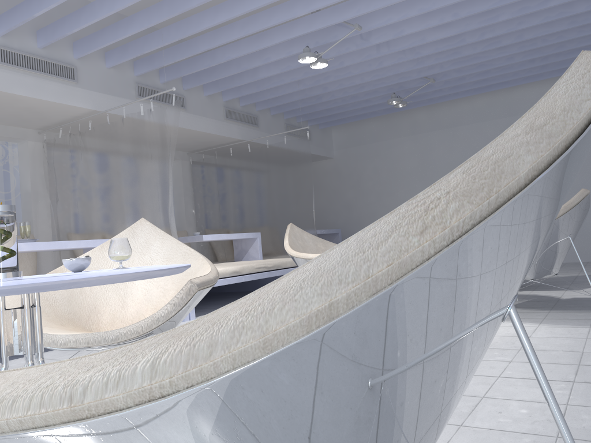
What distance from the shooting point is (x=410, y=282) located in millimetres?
384

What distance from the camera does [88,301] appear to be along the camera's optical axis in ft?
7.57

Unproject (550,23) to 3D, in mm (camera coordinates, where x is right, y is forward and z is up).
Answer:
(2550, 5121, 1984)

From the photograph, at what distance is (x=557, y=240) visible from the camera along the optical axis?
3.17 metres

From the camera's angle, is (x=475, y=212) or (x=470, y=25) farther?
(x=470, y=25)

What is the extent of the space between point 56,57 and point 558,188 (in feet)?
16.3

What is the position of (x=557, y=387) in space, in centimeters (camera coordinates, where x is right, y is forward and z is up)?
(89, 175, -57)

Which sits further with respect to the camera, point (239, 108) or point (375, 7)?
point (239, 108)

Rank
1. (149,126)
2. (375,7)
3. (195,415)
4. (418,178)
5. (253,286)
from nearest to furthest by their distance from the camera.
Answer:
1. (195,415)
2. (375,7)
3. (149,126)
4. (253,286)
5. (418,178)

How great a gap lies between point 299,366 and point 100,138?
194 inches

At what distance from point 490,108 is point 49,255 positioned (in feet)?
20.4

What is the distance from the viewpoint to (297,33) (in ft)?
15.3

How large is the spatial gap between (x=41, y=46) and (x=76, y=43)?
368mm

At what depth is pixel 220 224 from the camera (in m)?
7.00

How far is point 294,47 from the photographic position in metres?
5.10

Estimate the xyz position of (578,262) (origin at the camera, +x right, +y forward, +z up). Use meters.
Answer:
(3.78, 6.83, -0.55)

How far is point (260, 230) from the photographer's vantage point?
6.65m

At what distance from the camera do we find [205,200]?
7.13 m

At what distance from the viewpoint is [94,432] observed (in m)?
0.37

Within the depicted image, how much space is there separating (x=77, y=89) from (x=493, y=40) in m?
4.23

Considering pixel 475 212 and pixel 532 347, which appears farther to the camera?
pixel 532 347

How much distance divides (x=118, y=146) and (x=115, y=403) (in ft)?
15.7

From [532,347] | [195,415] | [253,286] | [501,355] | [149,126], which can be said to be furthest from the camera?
[253,286]
